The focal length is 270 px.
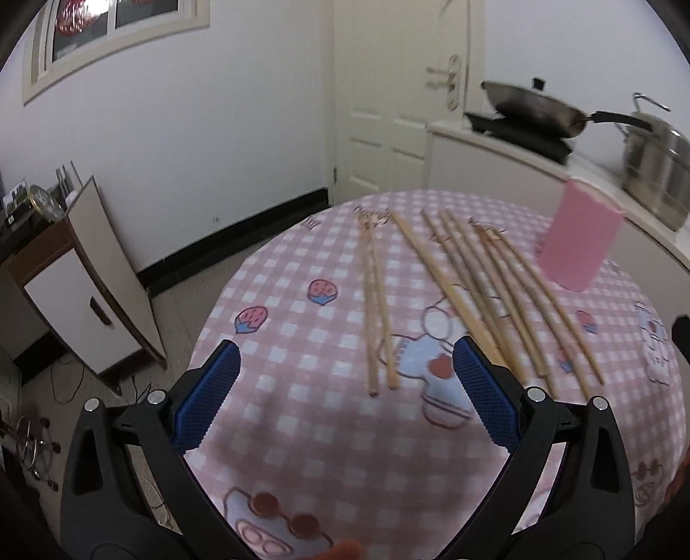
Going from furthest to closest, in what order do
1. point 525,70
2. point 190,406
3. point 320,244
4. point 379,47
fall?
1. point 379,47
2. point 525,70
3. point 320,244
4. point 190,406

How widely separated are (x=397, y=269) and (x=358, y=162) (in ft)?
4.486

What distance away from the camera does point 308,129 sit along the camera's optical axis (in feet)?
4.839

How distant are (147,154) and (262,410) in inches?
52.79

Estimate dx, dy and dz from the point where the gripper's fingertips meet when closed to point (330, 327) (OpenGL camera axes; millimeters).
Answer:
(-13, -12, -70)

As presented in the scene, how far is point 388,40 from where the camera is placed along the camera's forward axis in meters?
0.905

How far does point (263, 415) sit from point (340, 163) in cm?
162.2

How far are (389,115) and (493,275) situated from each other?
46.47 inches

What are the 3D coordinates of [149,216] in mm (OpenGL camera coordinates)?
(-1009, 253, -1078)

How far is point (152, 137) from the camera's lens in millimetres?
903

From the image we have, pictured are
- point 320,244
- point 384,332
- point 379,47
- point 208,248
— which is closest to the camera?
point 384,332

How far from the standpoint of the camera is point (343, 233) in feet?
0.987

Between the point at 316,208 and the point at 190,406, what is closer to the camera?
the point at 190,406

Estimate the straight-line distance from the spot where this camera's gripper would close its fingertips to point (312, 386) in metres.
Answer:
0.060

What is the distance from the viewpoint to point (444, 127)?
541mm

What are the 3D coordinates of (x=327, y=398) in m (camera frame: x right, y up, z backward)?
(-0.012, -0.085, -0.157)

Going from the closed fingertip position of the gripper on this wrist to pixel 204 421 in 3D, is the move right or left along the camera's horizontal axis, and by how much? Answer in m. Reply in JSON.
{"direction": "left", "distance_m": 0.050}

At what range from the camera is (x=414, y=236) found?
0.968ft

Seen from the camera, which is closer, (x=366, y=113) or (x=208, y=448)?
(x=208, y=448)

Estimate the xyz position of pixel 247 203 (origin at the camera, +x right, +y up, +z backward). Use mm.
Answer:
(-587, 365, -1466)

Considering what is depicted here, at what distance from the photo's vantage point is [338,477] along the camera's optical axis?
0.116 m

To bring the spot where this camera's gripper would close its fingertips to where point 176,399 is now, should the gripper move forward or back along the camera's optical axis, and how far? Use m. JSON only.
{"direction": "back", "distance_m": 0.065}

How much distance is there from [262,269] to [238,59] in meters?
1.347

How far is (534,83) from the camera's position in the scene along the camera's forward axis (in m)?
0.456

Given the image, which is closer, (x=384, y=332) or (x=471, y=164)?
(x=384, y=332)

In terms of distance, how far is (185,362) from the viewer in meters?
0.881

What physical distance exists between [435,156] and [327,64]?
1.152m
